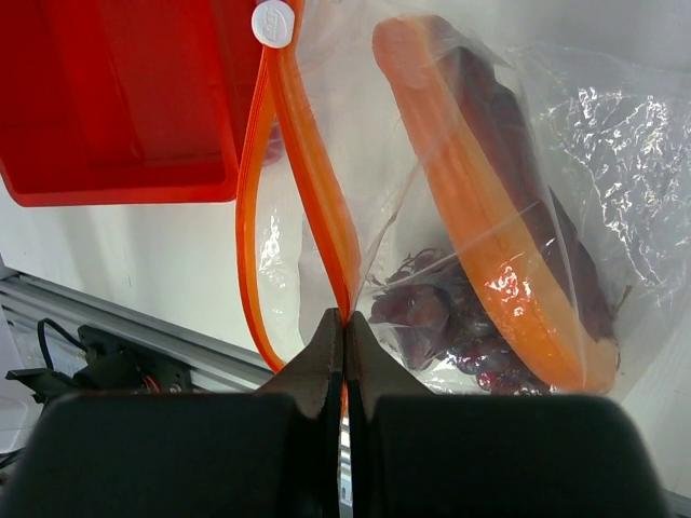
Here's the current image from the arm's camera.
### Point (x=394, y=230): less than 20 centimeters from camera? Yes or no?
No

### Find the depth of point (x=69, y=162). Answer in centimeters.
42.7 centimeters

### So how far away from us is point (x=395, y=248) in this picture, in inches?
12.6 inches

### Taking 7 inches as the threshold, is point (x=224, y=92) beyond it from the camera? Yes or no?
Yes

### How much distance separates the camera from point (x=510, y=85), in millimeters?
255 millimeters

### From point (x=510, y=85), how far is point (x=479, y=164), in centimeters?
8.8 centimeters

